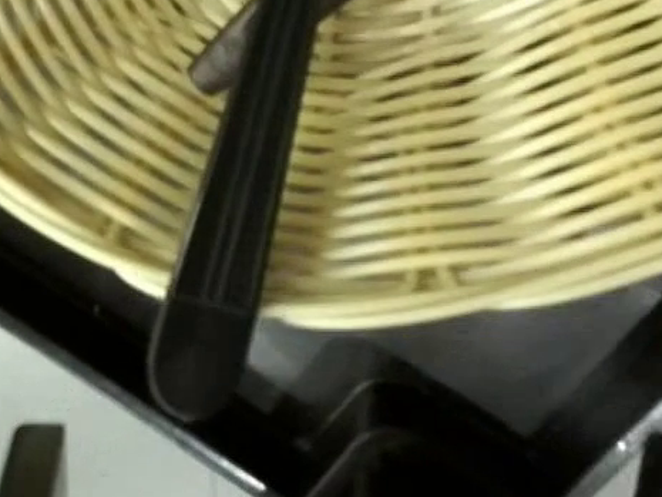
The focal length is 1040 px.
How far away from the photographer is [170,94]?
0.736 ft

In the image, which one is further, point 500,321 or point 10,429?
point 10,429

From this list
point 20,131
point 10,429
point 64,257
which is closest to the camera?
point 20,131

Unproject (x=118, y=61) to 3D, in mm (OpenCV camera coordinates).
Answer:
(-44, -39, 218)

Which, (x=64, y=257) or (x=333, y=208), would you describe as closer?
(x=333, y=208)

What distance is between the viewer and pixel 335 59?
226 millimetres

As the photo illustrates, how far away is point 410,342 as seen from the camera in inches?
9.79

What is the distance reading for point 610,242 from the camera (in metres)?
0.198

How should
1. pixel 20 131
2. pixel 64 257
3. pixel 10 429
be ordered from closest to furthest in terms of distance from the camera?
pixel 20 131
pixel 64 257
pixel 10 429

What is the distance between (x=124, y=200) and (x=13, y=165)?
0.025m

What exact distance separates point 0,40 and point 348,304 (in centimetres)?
8.3

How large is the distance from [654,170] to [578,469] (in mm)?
71

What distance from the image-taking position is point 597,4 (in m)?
0.222

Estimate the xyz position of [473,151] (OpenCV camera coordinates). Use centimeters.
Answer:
(2.7, -1.9, 21.8)

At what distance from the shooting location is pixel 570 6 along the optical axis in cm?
22.3

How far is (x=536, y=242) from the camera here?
0.672ft

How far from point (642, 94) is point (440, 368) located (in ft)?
0.246

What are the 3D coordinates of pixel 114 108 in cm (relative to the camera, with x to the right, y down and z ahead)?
(-4.5, -2.9, 21.8)

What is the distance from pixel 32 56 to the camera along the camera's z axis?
8.00 inches

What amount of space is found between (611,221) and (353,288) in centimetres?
4.8

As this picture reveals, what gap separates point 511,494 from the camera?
235mm
